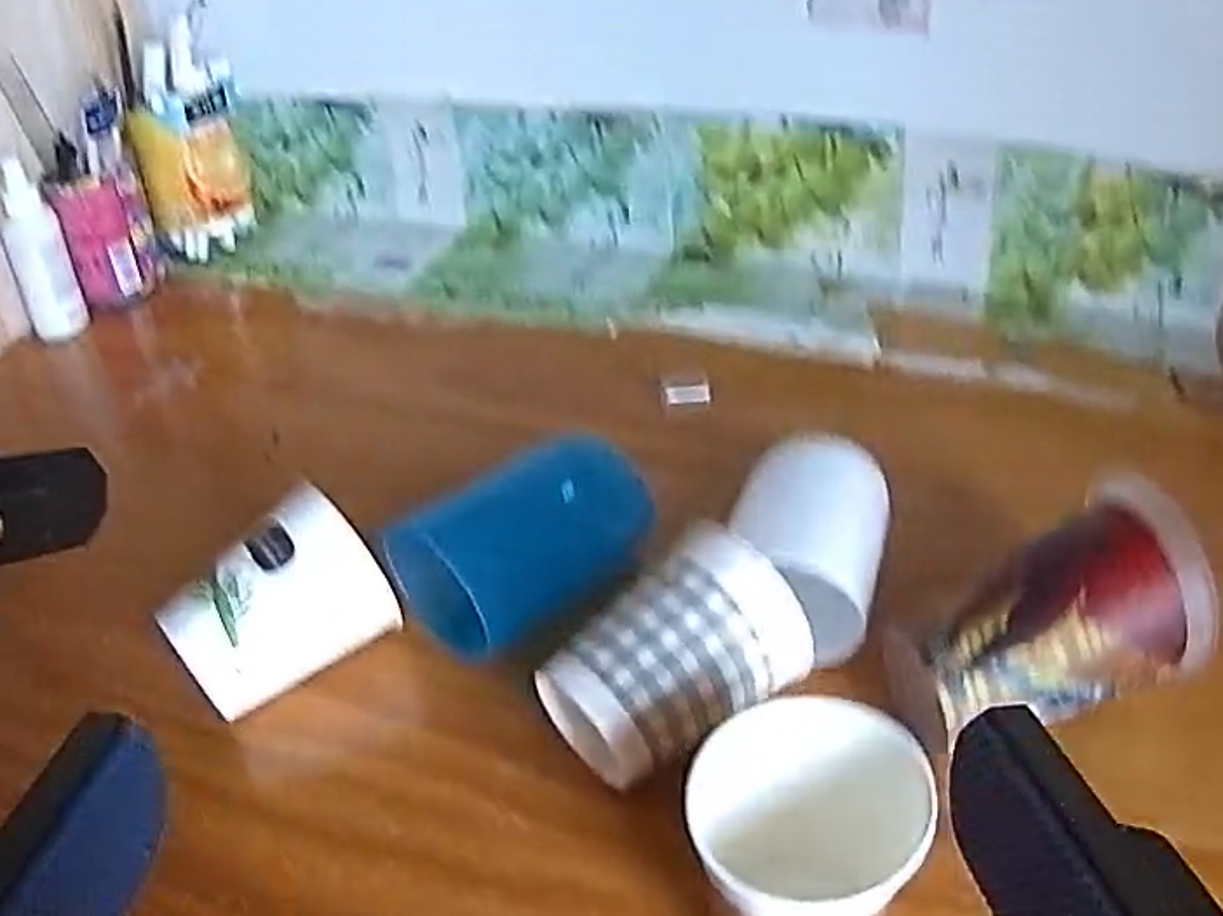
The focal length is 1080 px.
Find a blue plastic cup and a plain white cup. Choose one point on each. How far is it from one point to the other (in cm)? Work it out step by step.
Blue plastic cup: at (549, 526), depth ~ 43.1 cm
Plain white cup: at (810, 511), depth ~ 41.6 cm
Gap across the image ~ 10.3 cm
Depth gap = 43.1 - 41.6 = 1.5 cm
Distance = sqrt(gap across the image**2 + depth gap**2) = sqrt(10.3**2 + 1.5**2) = 10.4 cm
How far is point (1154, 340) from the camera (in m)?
0.579
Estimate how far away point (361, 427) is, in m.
0.577
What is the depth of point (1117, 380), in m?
0.556
